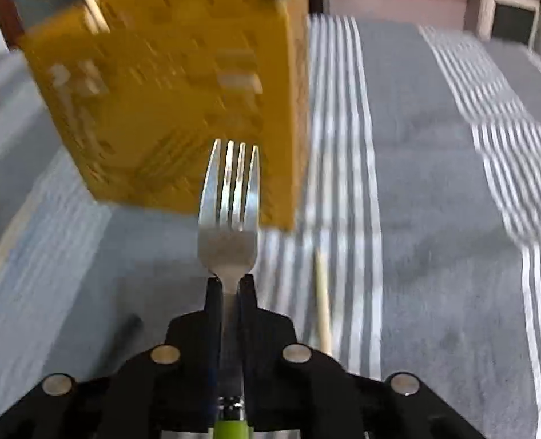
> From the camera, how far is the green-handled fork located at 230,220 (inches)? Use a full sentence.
The green-handled fork located at 230,220 is at a depth of 5.1 inches.
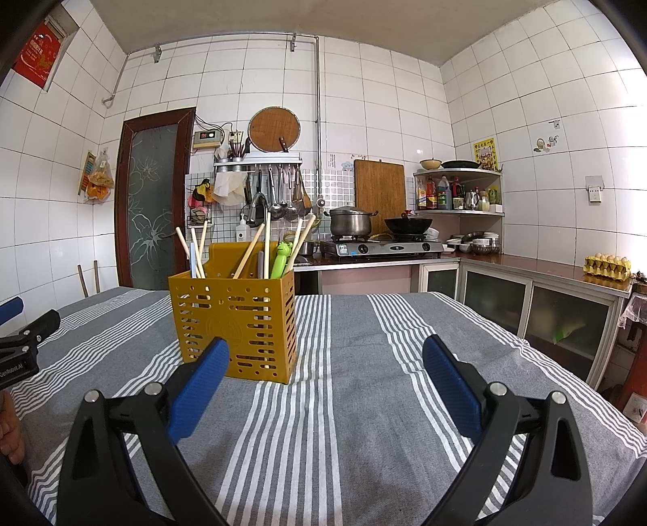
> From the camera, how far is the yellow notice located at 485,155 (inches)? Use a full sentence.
The yellow notice located at 485,155 is at a depth of 63.1 inches.
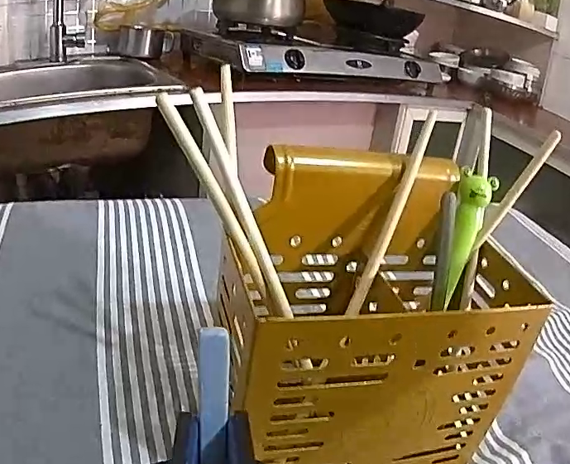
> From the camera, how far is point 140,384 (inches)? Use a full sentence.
Point 140,384 is at a depth of 11.8 inches.
